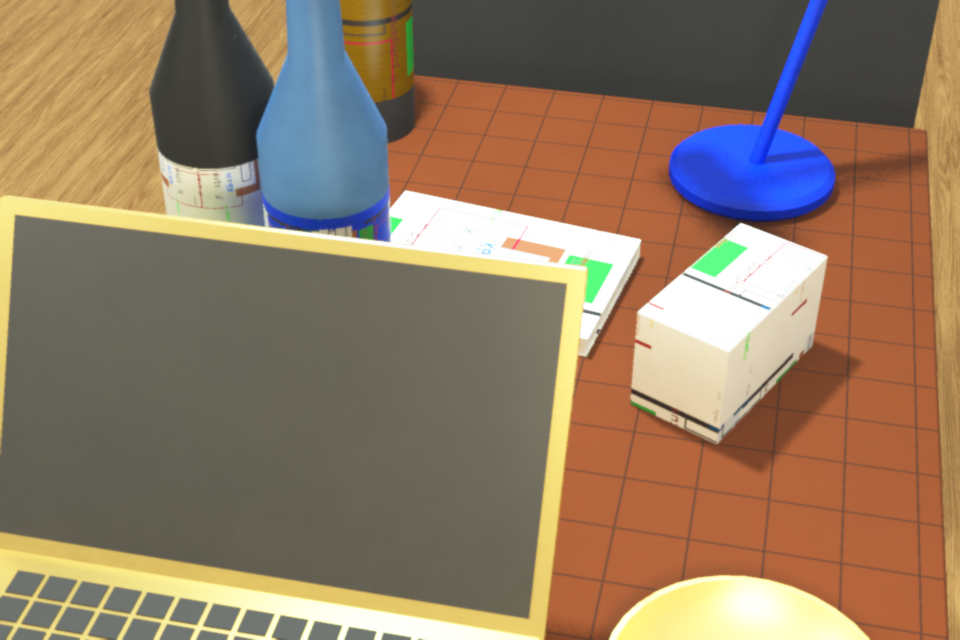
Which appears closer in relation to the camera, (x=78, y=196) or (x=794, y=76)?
(x=794, y=76)

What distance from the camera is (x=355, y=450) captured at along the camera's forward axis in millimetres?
778

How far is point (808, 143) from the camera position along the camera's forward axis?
3.874 feet

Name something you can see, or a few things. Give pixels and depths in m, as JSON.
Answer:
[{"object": "box", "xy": [726, 331], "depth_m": 0.884}]

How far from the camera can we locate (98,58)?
3.118 m

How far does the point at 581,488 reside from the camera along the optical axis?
0.882 metres

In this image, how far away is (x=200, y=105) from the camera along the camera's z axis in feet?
2.843

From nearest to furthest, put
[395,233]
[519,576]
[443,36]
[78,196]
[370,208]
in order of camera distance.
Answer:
1. [519,576]
2. [370,208]
3. [395,233]
4. [443,36]
5. [78,196]

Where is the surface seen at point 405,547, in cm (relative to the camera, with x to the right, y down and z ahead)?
(-4.0, 12.1, 77.9)

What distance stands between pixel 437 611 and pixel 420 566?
2.6cm

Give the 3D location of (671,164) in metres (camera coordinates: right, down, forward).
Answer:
(0.152, -0.124, 1.161)

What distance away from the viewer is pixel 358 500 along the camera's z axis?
781 mm

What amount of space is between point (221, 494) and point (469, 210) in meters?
0.380

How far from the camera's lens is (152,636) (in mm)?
771

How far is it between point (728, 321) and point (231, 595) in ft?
1.107

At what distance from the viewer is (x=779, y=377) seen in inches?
37.92

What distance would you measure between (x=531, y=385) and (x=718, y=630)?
0.167m

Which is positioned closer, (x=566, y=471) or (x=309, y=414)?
(x=309, y=414)
